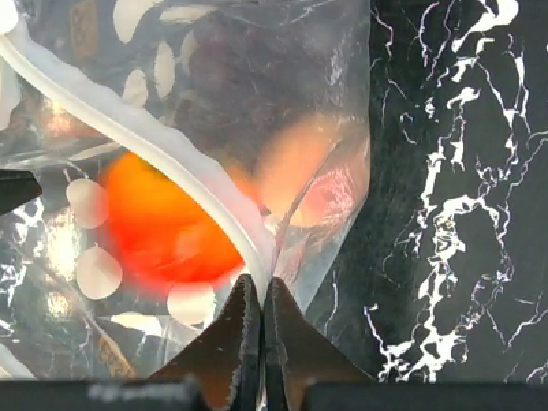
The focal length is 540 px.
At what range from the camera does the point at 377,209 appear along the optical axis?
0.387 metres

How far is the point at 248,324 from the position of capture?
10.7cm

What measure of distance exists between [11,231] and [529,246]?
0.380 meters

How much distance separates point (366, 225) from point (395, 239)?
24mm

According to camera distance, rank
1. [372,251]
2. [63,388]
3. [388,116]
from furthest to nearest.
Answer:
[372,251]
[388,116]
[63,388]

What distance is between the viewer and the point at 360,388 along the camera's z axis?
34 millimetres

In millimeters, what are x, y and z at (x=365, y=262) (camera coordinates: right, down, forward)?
(68, 43, 398)

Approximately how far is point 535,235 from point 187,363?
37.4cm

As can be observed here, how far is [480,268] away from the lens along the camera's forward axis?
1.320ft

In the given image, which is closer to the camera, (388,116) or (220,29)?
(220,29)

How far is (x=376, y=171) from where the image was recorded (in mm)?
379

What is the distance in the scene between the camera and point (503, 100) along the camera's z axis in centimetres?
36.8

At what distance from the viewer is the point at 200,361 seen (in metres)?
0.087

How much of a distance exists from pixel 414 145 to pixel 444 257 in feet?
0.292

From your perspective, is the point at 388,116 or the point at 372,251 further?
the point at 372,251

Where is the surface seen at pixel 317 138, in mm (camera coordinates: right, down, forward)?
(29, -44, 359)

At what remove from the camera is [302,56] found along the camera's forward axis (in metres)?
0.350

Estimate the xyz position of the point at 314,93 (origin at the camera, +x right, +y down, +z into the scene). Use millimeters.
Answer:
(27, -74, 356)

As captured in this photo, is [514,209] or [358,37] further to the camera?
[514,209]

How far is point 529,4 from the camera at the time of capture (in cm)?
35.2

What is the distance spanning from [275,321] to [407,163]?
29.0 cm

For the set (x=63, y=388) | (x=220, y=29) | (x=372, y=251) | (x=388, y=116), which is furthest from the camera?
(x=372, y=251)

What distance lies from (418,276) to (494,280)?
0.058 meters
